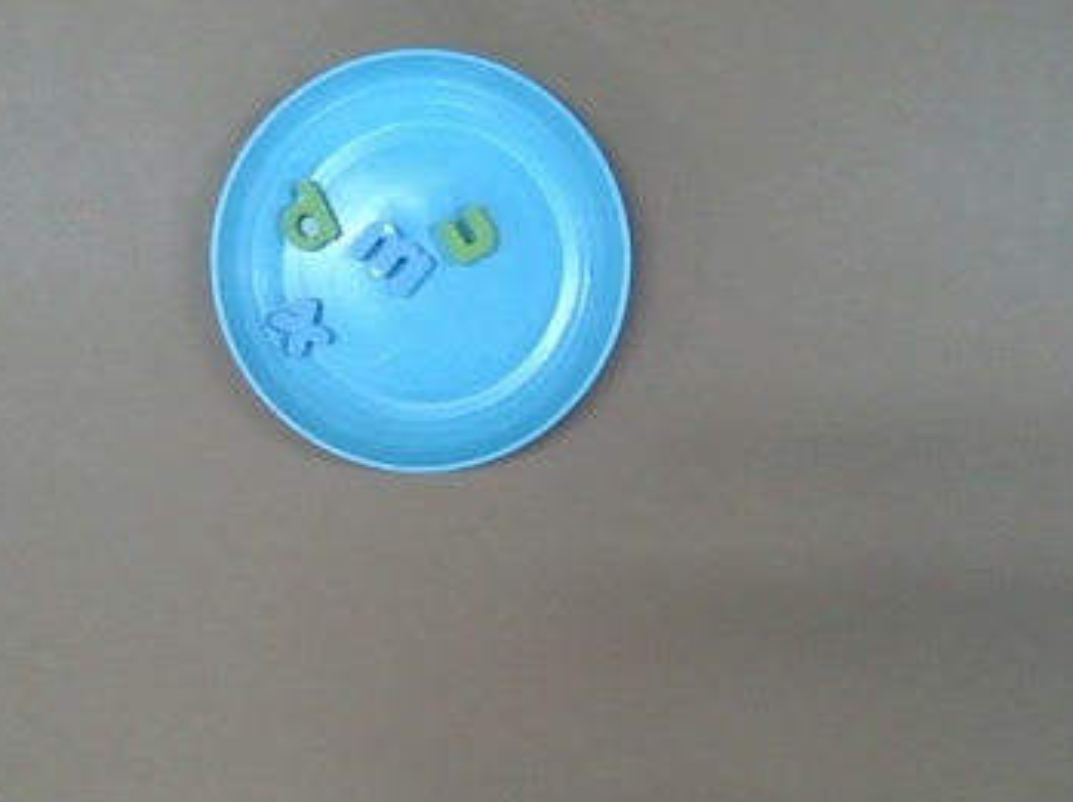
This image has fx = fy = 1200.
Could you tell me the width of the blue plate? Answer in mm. around 202 mm
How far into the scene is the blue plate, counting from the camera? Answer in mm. around 591 mm
